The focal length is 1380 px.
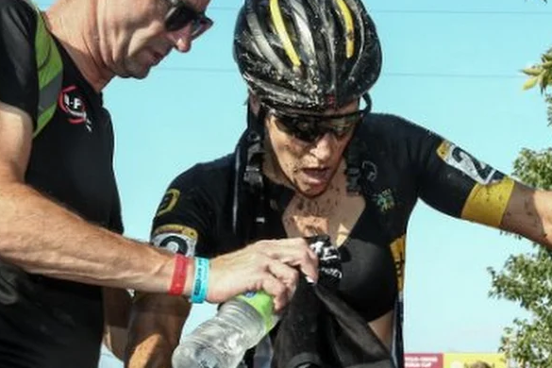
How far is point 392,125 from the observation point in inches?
151

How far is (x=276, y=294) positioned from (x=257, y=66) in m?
0.80

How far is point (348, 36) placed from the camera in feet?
11.2

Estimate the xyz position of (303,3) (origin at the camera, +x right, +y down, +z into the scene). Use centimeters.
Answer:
(7, -45, 347)

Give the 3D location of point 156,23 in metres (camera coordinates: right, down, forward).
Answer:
(-0.28, -0.37, 3.23)

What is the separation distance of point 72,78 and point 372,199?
94cm

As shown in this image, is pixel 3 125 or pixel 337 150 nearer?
pixel 3 125

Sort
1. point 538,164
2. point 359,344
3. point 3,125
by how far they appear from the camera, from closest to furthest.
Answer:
point 3,125 < point 359,344 < point 538,164

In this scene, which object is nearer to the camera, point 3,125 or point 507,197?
point 3,125

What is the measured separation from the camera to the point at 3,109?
9.14 feet

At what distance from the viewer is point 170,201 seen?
3.52 metres

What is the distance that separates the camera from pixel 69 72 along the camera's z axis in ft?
10.2

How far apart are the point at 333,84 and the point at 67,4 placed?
656 mm

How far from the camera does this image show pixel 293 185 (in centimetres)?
362

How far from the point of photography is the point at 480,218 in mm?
3838

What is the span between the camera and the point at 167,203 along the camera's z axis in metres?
3.52

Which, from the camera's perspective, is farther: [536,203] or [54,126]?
[536,203]

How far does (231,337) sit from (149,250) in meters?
0.25

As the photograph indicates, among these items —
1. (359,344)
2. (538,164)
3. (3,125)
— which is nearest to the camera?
(3,125)

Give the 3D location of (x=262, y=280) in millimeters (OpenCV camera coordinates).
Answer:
(-27, 197, 2809)

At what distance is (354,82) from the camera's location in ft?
11.0

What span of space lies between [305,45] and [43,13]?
2.05 ft

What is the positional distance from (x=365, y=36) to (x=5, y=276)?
1136mm
